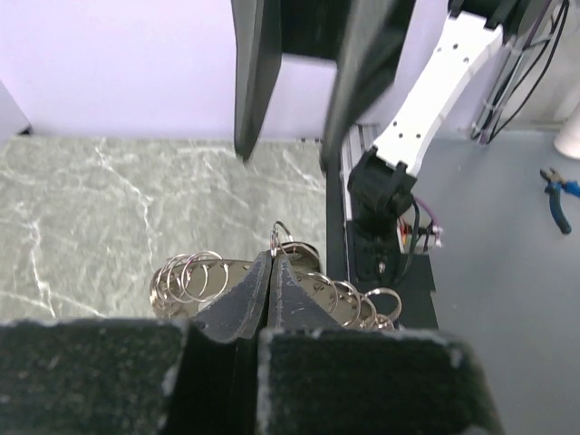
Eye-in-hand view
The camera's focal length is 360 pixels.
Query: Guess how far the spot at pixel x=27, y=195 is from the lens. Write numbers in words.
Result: Six hundred sixty-two millimetres.
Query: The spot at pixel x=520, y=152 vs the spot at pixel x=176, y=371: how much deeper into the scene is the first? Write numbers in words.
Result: Six hundred eighty millimetres.
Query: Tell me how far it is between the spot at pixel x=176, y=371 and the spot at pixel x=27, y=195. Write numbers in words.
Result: Seven hundred ninety-five millimetres.
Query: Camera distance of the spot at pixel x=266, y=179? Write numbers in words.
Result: Six hundred seventy-nine millimetres.
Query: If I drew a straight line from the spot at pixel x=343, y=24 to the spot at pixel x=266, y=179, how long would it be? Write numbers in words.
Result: Five hundred thirteen millimetres.
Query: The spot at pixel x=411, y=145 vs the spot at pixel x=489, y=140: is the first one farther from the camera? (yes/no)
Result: No.
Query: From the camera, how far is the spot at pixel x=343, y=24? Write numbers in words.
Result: One hundred seventy-one millimetres.
